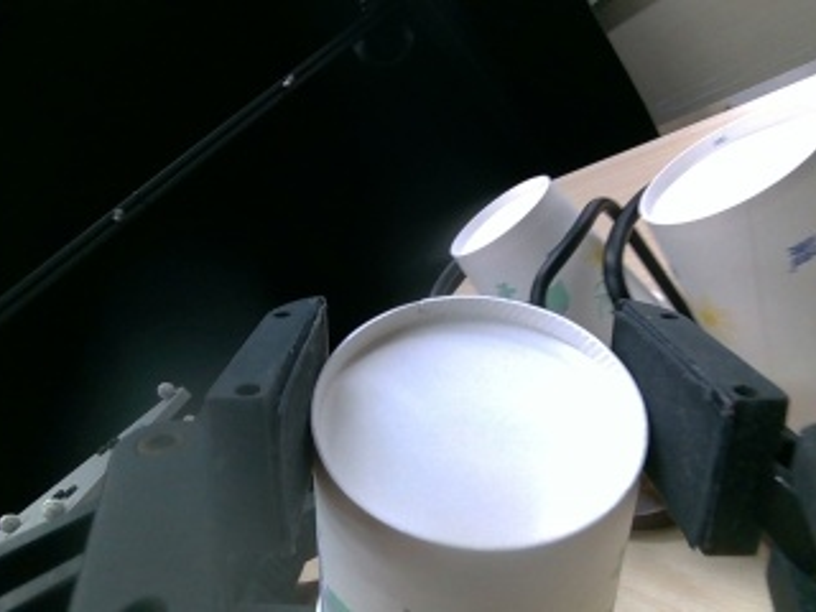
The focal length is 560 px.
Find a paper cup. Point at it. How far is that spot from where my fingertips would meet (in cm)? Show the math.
Where the fingertips would meet: pixel (463, 337), depth ≈ 11.2 cm
Paper cup: pixel (478, 414), depth ≈ 8.5 cm
Ahead = object depth - fingertip depth = 8.5 - 11.2 = -2.7 cm
Right of the fingertips ≈ 0.0 cm
Down from the fingertips ≈ 1.0 cm
Straight-line distance = √(ahead² + right² + down²) = √((-2.7)² + 0.0² + 1.0²) = 2.9 cm
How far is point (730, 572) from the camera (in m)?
0.208
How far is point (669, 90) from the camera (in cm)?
160.2
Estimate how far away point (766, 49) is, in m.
1.377
